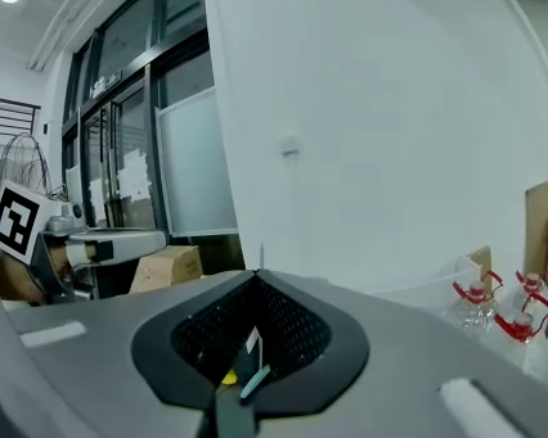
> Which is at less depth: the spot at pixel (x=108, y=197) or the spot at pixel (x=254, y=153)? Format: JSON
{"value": "spot at pixel (x=254, y=153)"}
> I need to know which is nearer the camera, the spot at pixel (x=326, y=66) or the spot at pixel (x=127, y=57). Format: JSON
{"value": "spot at pixel (x=326, y=66)"}
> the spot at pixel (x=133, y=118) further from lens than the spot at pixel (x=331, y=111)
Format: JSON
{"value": true}
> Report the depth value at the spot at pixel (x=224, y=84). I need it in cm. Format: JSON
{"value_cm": 94.9}
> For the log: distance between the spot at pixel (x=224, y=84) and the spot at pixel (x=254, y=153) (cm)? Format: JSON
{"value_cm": 48.1}
